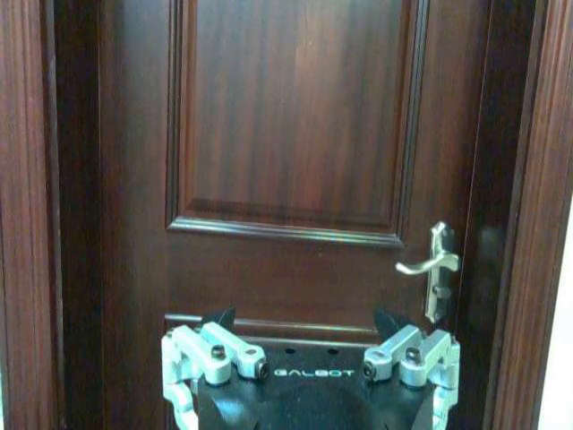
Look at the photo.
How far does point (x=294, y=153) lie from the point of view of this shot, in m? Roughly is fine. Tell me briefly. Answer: Roughly 0.51 m.
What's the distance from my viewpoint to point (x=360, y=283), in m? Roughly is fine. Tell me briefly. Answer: 0.54 m, roughly.
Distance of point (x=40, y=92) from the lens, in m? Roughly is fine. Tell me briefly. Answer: 0.39 m or so.
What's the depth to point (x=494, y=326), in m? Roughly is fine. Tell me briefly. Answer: Estimated at 0.46 m.
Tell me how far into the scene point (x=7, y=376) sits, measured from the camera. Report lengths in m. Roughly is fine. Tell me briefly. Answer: 0.42 m from the camera.
